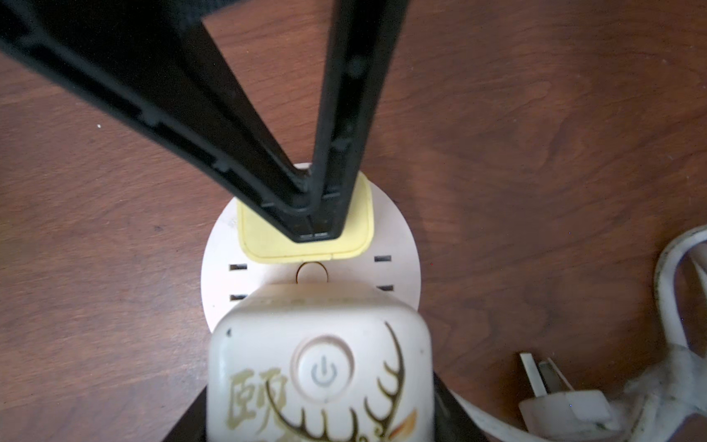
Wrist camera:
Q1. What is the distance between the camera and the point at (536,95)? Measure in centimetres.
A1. About 17.0 centimetres

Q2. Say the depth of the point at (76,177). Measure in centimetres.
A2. About 13.7 centimetres

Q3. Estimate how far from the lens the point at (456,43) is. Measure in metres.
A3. About 0.166 metres

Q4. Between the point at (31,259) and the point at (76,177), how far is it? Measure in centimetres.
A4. About 4.6 centimetres

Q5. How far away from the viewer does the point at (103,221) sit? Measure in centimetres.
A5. About 13.8 centimetres

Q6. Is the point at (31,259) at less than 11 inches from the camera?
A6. Yes

